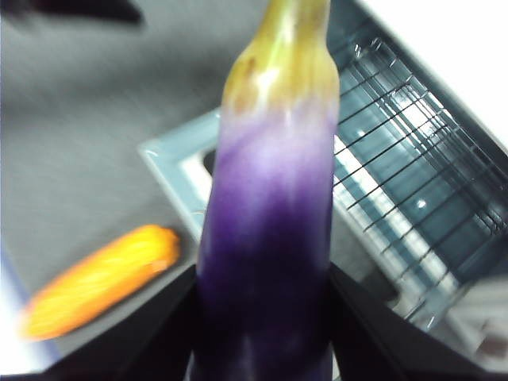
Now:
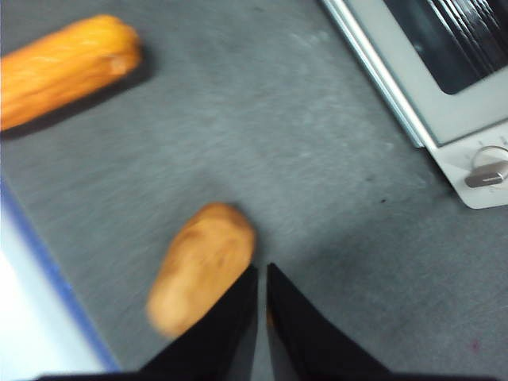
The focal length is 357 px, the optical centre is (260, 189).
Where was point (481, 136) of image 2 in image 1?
[485, 310]
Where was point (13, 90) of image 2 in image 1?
[74, 302]
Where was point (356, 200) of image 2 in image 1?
hidden
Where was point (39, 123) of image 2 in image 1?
[93, 316]
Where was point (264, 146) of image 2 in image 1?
hidden
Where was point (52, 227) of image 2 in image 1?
out of view
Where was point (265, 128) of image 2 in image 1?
hidden
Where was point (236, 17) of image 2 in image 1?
hidden
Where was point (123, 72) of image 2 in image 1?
[164, 268]
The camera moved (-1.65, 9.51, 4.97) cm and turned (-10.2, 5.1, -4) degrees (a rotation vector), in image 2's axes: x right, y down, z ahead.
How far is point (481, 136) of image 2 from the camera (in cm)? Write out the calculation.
Match in image 1: (485, 310)
Lens distortion: small
Corrected for the turn = (485, 310) rotated by (10.2, -5.1, 4) degrees = (428, 251)
Parallax in y = 251 - 136 = 115 px
Pixels from centre = 251 - 189 = 62 px
Depth = (focal length × move down - pixels from centre × move ahead) / parallax = (357 × 9.51 - 62 × 4.97) / 115 = (3395.07 - 308.14) / 115 = 3086.93 / 115 = 26.8 cm
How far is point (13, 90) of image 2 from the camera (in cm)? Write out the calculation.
Match in image 1: (74, 302)
Lens distortion: small
Corrected for the turn = (74, 302) rotated by (10.2, -5.1, 4) degrees = (34, 225)
Parallax in y = 225 - 90 = 135 px
Pixels from centre = 225 - 189 = 36 px
Depth = (focal length × move down - pixels from centre × move ahead) / parallax = (357 × 9.51 - 36 × 4.97) / 135 = (3395.07 - 178.92) / 135 = 3216.15 / 135 = 23.8 cm
